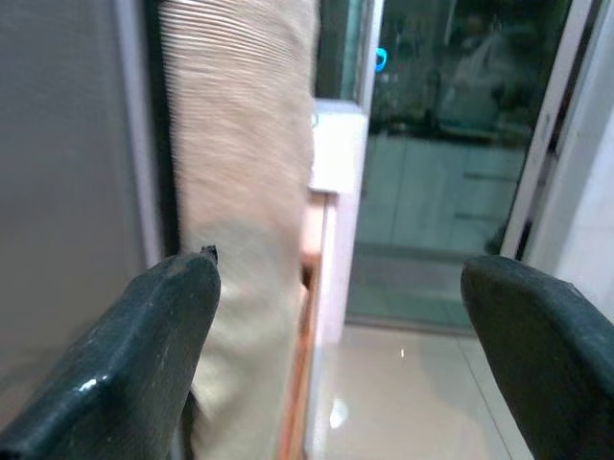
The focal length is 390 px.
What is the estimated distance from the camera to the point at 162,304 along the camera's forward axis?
69mm

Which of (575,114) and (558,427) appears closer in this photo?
(558,427)

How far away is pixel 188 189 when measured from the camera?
0.595 feet

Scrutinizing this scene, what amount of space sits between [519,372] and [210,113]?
0.162 metres

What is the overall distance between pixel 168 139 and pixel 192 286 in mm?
109

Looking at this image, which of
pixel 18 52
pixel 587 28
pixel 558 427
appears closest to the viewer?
pixel 558 427

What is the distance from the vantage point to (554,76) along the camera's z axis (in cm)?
113.7

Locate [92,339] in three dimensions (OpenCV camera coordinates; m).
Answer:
(-0.034, 0.017, 0.061)

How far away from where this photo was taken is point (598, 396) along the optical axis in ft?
0.185

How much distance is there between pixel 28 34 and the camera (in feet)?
0.436

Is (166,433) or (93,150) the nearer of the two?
(166,433)

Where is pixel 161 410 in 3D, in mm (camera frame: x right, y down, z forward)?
(-26, 31, 69)

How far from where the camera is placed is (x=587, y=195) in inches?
43.71

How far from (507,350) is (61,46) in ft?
0.543

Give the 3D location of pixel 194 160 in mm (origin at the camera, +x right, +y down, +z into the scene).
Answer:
(-54, -34, 181)

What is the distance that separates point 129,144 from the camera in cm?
15.5

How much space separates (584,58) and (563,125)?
0.180 metres

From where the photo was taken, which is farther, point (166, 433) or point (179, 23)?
point (179, 23)

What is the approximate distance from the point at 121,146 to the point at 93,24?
0.043 meters

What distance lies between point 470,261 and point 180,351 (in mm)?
72

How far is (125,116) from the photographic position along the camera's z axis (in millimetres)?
151

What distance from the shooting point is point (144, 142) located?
0.157m

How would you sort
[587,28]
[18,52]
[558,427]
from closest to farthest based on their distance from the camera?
[558,427] < [18,52] < [587,28]
